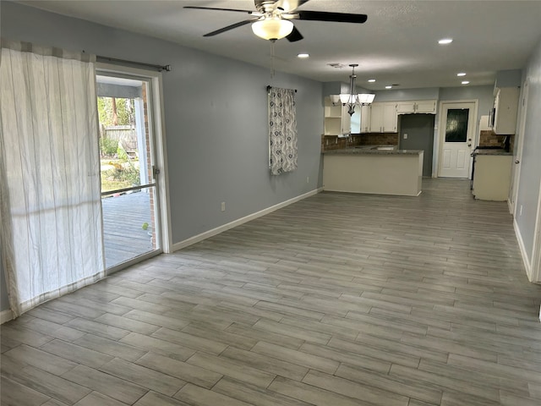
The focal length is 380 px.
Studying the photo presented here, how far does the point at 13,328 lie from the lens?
2.86 m

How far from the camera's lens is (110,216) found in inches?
158

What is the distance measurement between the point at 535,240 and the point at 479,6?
2.13 meters

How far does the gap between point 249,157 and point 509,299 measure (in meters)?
3.96

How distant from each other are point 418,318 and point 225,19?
2969 millimetres

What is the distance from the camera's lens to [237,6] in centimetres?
307

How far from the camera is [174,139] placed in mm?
4523

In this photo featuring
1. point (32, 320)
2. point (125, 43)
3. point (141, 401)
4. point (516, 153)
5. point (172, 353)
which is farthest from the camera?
point (516, 153)

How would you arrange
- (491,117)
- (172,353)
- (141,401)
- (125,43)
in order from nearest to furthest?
(141,401), (172,353), (125,43), (491,117)

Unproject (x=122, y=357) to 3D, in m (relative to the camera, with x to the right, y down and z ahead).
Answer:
(-0.96, 0.99, 2.48)

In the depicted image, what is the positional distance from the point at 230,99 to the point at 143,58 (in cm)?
165

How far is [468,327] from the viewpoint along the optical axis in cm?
280

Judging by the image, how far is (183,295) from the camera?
340cm

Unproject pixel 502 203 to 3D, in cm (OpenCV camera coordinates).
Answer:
(435, 1, 721)

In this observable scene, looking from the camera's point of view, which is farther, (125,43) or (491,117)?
(491,117)

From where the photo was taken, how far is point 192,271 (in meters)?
4.00

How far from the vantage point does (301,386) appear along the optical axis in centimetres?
218

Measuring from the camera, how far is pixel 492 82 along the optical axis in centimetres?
880

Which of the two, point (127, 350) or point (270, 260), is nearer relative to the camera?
point (127, 350)

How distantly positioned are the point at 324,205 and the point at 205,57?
3.59 metres

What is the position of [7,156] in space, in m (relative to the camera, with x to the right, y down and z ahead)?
(-1.98, -0.35, 2.90)

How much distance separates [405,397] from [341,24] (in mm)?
3106

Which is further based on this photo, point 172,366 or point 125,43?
point 125,43
